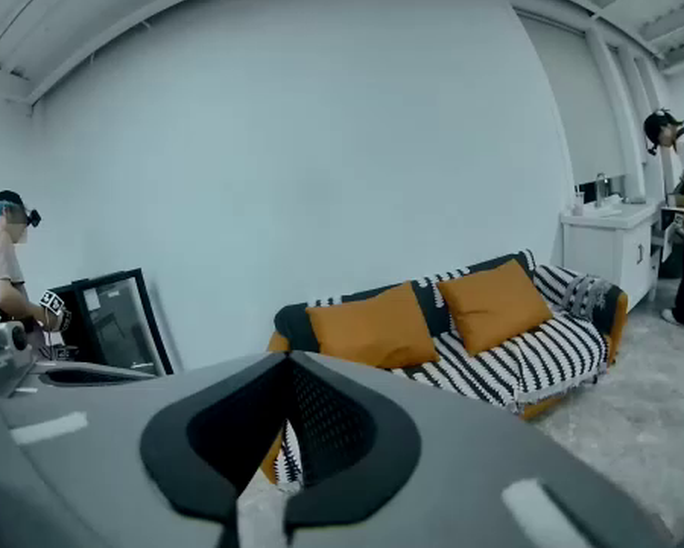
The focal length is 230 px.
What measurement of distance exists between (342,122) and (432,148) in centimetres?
49.0

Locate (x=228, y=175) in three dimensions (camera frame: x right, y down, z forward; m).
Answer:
(-0.583, -0.515, 1.035)

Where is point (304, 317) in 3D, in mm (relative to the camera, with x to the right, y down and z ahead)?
(-186, 224, 1164)

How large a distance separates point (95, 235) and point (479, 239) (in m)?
2.46

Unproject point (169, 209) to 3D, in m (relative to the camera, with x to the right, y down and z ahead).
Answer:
(-0.971, -0.357, 1.036)

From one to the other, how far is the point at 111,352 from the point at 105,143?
53.28 inches

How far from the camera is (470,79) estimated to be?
3.352 feet

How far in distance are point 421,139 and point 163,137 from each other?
4.791 ft

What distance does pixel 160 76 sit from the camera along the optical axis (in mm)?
818

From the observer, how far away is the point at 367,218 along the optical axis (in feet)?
3.81

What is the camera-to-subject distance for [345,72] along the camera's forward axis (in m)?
0.96

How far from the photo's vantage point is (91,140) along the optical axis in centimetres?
83.3

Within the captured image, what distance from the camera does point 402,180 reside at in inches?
44.42

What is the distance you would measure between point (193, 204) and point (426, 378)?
1.41 m

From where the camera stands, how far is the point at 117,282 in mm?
877

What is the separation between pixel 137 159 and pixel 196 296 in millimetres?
940

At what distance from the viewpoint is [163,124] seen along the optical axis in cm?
90.6

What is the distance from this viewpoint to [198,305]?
118.7 centimetres
